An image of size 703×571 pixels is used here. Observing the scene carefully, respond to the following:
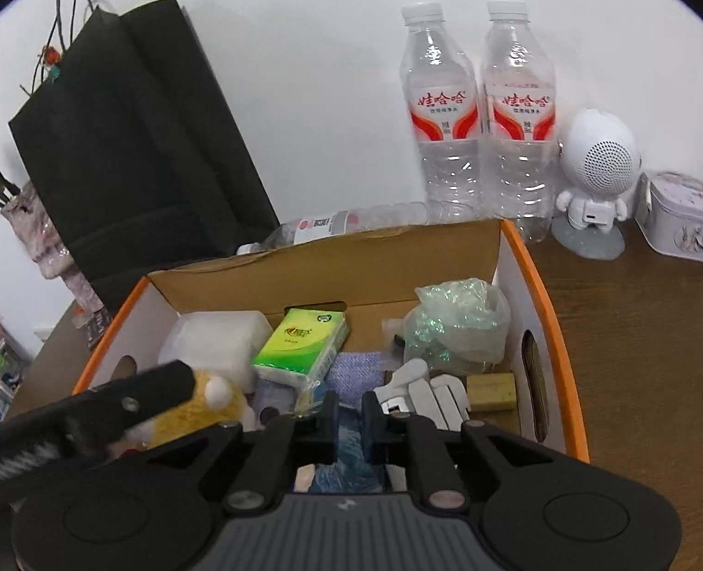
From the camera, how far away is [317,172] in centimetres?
35.6

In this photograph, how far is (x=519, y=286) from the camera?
0.632 ft

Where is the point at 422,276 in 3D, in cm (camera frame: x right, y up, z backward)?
(5.3, 0.7, -25.7)

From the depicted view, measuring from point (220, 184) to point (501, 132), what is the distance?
25.6 cm

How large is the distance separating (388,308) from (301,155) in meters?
0.191

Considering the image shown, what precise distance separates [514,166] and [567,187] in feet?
0.226

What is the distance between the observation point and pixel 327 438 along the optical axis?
0.087 m

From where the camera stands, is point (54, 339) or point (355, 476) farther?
point (54, 339)

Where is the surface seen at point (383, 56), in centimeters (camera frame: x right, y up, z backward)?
(2.9, 20.9, -26.0)

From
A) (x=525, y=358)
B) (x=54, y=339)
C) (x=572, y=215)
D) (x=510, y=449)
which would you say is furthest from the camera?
(x=54, y=339)

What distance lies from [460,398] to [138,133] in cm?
30.3

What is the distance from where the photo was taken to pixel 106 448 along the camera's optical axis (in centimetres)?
6.9

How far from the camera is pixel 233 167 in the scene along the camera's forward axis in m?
0.325

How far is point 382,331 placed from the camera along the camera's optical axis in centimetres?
25.4

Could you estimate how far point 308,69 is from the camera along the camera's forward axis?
0.912 ft

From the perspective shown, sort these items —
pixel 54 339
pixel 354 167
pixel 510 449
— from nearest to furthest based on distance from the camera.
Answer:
pixel 510 449 < pixel 354 167 < pixel 54 339

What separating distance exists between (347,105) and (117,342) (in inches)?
11.93

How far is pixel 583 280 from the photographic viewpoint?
0.816 feet

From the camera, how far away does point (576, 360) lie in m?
0.199

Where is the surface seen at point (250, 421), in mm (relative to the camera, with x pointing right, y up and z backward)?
(-66, -88, -204)

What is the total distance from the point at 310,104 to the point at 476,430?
0.319 meters

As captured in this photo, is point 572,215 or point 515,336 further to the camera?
point 572,215

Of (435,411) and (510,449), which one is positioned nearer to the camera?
(510,449)
